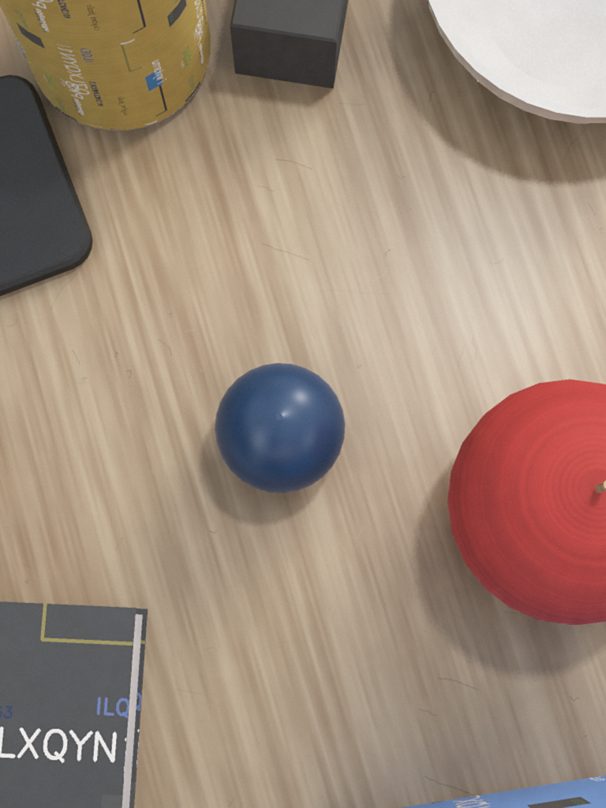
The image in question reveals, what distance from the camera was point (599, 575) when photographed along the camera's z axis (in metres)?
0.340

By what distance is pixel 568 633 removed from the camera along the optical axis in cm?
40.0

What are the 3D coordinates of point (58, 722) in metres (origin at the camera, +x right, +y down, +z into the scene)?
(-0.075, 0.098, 0.364)

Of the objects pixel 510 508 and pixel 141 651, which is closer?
pixel 510 508

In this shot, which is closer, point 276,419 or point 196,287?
point 276,419

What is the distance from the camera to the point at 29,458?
16.15 inches

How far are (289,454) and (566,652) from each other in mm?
118

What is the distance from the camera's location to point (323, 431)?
375 millimetres

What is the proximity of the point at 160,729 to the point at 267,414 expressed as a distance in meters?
0.113

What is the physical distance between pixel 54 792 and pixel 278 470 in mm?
119

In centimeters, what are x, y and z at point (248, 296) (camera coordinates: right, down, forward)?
(-1.9, -3.8, 42.1)

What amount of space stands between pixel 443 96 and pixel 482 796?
0.245 metres

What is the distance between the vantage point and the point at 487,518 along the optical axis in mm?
350

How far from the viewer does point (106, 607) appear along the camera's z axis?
14.60 inches

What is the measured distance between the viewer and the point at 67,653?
0.368m

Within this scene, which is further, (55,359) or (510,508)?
(55,359)

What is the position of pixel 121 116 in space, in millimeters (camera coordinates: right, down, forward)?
(-64, -101, 415)

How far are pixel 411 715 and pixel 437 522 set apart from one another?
0.212ft

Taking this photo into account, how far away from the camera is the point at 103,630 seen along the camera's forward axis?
37.0cm

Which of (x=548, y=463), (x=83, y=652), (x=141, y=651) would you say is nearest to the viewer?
(x=548, y=463)

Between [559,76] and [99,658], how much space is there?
0.855ft

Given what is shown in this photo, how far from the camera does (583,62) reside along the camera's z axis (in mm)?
434

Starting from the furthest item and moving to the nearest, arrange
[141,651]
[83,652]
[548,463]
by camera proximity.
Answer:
[141,651], [83,652], [548,463]
